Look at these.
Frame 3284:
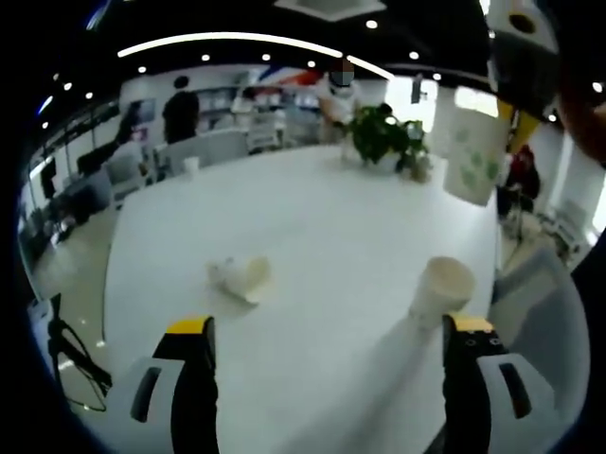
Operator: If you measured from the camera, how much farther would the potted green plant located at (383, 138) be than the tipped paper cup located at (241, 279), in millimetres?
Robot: 481 mm
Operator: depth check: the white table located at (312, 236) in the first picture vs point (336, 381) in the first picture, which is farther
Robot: The white table located at (312, 236) in the first picture
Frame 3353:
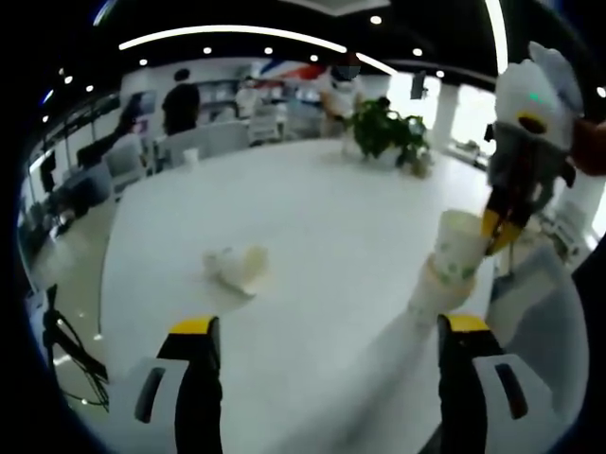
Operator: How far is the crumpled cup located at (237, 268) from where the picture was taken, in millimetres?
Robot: 252 mm
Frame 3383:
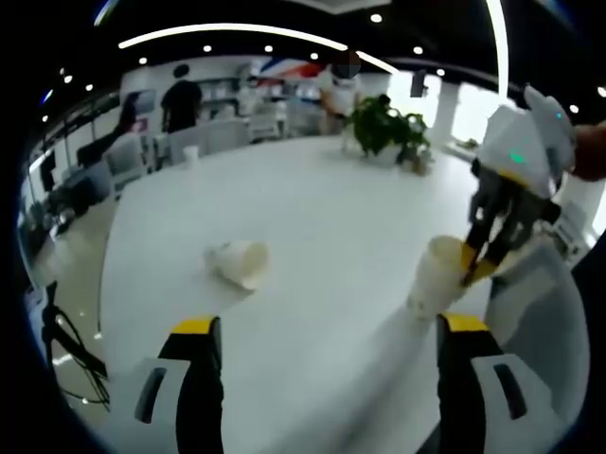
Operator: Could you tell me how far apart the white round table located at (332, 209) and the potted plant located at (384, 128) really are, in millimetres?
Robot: 486 mm
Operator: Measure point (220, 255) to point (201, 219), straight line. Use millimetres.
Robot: 230 mm
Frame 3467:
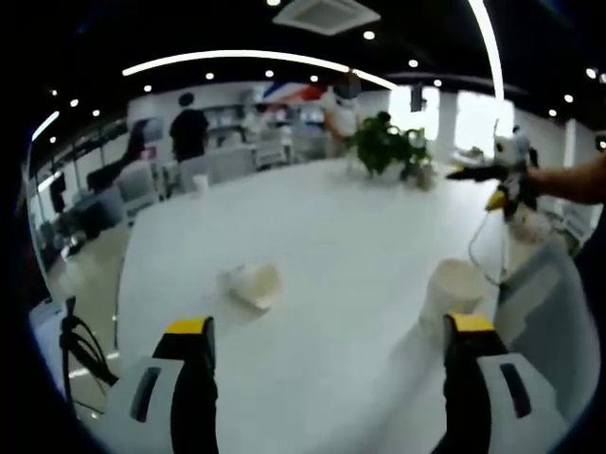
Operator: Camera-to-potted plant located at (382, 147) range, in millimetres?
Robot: 773 mm
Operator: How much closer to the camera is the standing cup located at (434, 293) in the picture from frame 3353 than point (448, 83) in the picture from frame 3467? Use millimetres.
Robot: 2975 mm
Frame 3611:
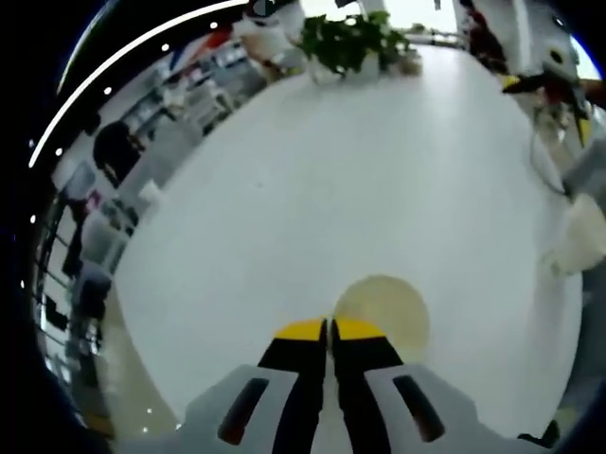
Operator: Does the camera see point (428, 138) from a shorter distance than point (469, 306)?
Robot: No
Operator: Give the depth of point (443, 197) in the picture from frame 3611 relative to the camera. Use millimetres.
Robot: 258 mm
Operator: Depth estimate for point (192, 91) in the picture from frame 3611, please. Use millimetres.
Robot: 1868 mm
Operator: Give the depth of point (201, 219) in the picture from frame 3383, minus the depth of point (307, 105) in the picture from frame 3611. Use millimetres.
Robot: -148 mm
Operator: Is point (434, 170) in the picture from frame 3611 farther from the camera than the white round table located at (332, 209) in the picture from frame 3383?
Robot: No
